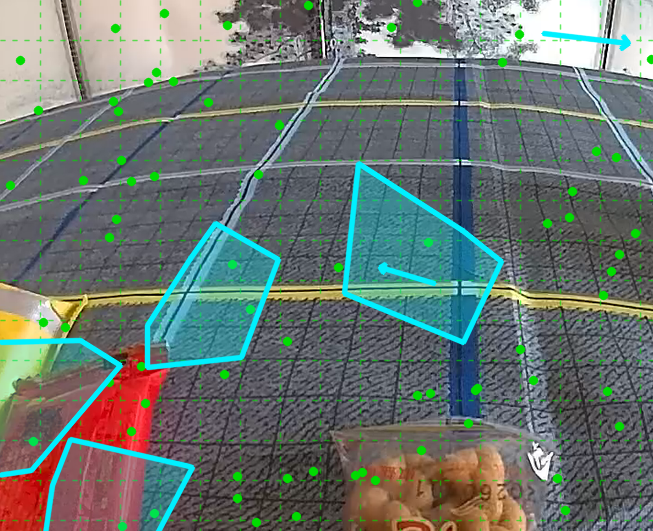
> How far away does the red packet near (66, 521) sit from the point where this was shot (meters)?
0.123 m
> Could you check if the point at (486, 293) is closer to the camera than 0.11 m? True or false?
False
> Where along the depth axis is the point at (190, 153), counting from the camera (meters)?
0.340 m
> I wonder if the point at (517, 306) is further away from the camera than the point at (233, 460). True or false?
True
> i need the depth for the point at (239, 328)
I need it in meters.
0.194 m
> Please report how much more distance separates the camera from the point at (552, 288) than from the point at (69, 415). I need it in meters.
0.040 m
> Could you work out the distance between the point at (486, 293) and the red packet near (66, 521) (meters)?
0.152 m
